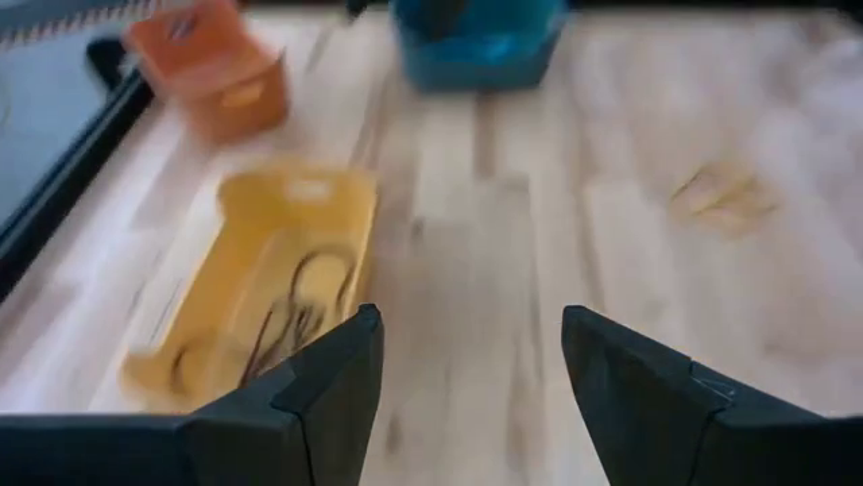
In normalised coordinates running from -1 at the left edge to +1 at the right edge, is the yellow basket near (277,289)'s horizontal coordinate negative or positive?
negative
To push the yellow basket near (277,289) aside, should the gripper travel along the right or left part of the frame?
left
